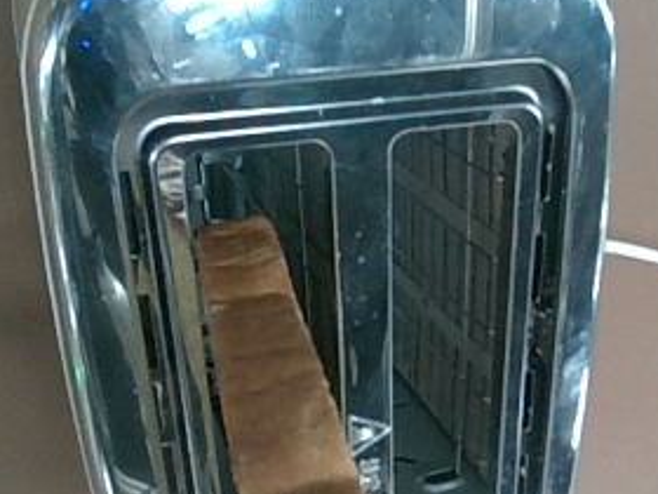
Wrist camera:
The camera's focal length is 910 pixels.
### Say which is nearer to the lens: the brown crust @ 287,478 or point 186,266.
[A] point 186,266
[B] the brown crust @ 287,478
B

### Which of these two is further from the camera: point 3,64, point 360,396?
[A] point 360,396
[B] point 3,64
B

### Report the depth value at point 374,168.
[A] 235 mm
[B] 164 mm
A

